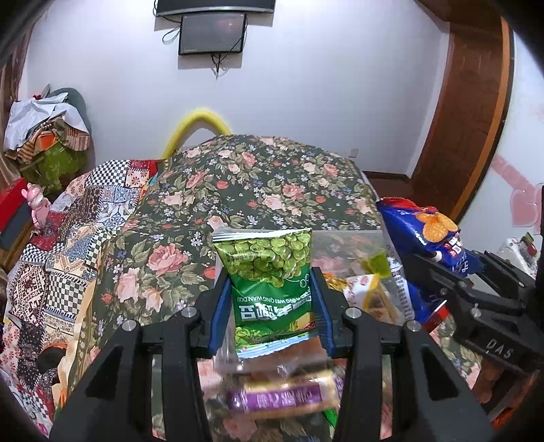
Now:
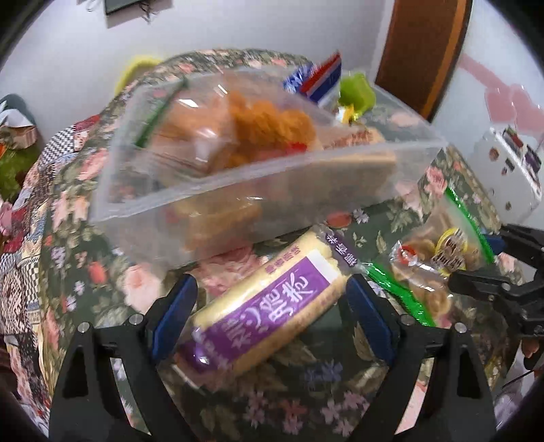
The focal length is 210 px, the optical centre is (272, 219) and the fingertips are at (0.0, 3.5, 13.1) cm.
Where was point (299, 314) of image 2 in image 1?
[300, 407]
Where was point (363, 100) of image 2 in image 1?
[385, 271]
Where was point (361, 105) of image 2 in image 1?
[384, 273]
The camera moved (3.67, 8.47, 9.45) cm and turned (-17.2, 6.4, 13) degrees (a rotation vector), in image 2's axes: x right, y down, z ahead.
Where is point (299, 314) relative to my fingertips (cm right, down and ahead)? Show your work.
Same point in image 1: (300, 407)
Lens distortion: too large to triangulate
Depth by eye ≈ 10.5 cm
Right of the camera ≈ 1.4 cm
Down from the camera ≈ 5.1 cm
Offset = (right, down, depth) − fingertips = (1.4, 5.1, 10.5) − (0.0, 3.5, 13.1) = (1.4, 1.6, -2.6) cm
Between the fingers? maybe
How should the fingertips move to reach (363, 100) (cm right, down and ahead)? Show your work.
Same point in image 1: (385, 271)
Lens distortion: too large to triangulate
Depth by eye ≈ 18.5 cm
Right of the camera ≈ 9.9 cm
Down from the camera ≈ -12.9 cm
Offset = (right, down, depth) − fingertips = (9.9, -12.9, 18.5) − (0.0, 3.5, 13.1) = (9.9, -16.4, 5.4) cm
Between the fingers? no
